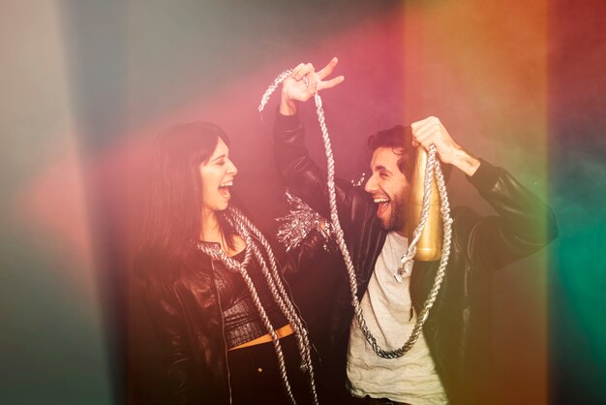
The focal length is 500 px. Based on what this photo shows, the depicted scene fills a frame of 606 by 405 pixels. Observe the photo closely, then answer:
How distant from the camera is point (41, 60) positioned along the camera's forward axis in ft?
6.96

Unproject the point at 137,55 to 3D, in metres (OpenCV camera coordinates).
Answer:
(-0.72, -0.64, 2.17)

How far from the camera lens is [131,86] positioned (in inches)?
85.0

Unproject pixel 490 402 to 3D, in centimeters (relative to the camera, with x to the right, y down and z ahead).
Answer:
(86, 92, 230)

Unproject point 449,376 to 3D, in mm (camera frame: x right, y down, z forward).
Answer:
(642, 761, 2188)

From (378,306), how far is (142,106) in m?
1.34

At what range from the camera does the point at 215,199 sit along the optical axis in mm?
2127

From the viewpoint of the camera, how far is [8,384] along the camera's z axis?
2.16 meters

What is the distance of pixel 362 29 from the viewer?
2.31m

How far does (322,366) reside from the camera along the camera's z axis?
224cm

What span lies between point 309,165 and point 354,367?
925mm

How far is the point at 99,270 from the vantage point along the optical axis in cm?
218

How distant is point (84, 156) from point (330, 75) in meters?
1.14

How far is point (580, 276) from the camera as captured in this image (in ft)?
7.45

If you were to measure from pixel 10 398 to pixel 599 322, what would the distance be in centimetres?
264

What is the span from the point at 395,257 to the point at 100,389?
4.72 ft

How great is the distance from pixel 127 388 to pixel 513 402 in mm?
1760

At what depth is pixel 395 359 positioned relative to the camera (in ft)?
7.17
